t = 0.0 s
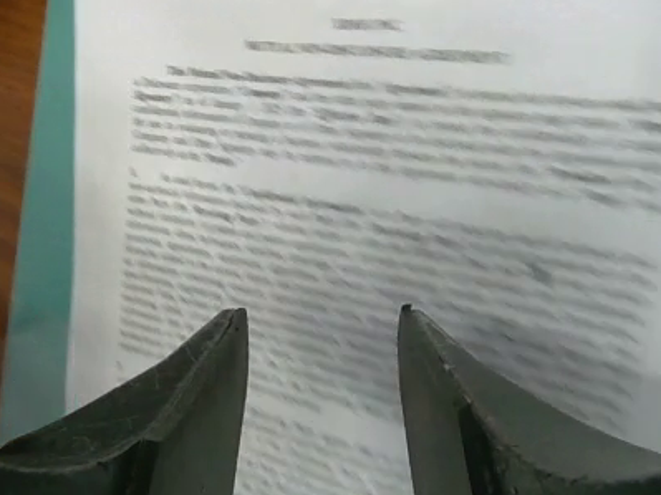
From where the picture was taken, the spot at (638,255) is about 15.1 cm away.
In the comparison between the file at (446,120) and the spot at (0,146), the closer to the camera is the file at (446,120).
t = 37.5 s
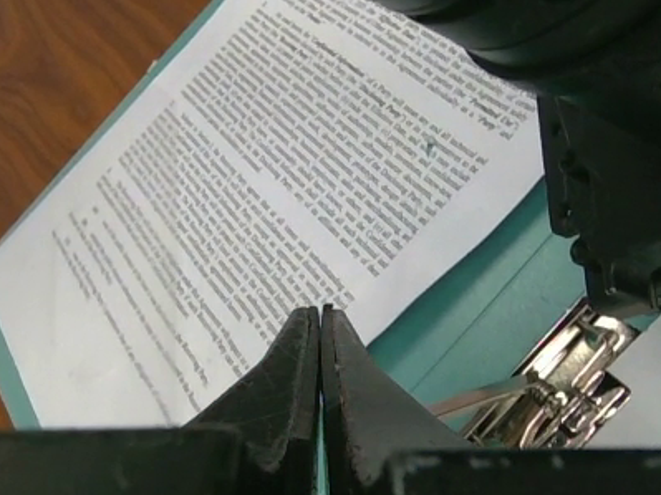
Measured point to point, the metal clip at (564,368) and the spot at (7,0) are 44.7 cm apart.
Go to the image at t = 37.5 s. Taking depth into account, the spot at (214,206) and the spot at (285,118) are 5.0 cm apart.
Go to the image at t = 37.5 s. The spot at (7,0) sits 45.5 cm from the camera.
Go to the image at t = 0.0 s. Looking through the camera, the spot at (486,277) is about 16.7 cm away.
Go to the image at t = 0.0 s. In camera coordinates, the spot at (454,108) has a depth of 16.6 cm.
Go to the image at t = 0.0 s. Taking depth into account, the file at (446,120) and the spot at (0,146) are 17.2 cm apart.
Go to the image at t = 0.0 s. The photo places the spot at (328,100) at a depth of 18.1 cm.
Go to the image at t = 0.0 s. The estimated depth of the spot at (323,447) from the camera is 19.4 cm.
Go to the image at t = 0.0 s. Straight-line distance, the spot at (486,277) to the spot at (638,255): 3.6 cm.
